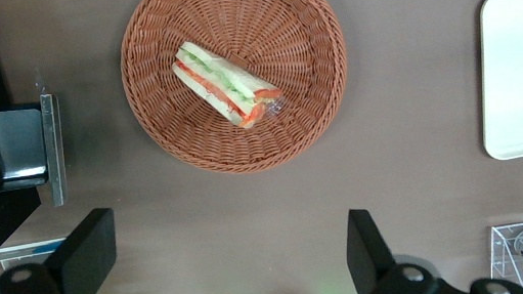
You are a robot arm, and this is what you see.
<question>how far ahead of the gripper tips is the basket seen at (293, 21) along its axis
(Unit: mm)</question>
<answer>The approach-axis offset between the TCP and the basket seen at (293, 21) is 396 millimetres.</answer>
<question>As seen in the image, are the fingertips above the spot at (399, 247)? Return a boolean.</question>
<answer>True.</answer>
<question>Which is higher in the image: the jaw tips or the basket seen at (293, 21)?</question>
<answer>The basket seen at (293, 21) is higher in the image.</answer>
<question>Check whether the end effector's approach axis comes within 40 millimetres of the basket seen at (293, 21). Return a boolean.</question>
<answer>False</answer>
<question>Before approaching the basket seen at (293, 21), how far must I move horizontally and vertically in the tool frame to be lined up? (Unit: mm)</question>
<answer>In gripper coordinates, pointing the fingers straight at the basket seen at (293, 21) calls for a shift of 54 millimetres to the right and 80 millimetres up.</answer>
